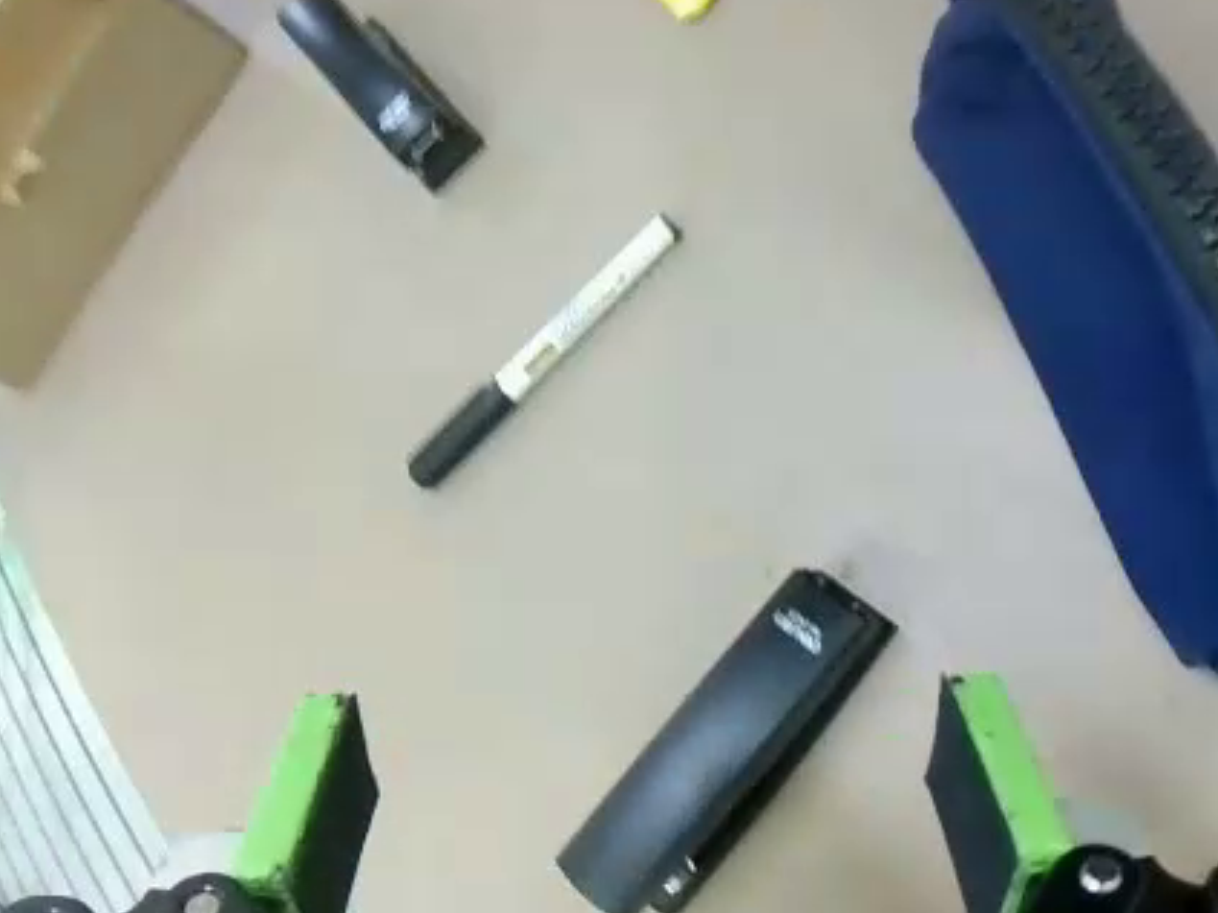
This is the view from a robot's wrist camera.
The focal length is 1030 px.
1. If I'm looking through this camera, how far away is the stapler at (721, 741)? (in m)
About 0.281 m.
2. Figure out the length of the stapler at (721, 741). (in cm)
Best guess, 11.7 cm.
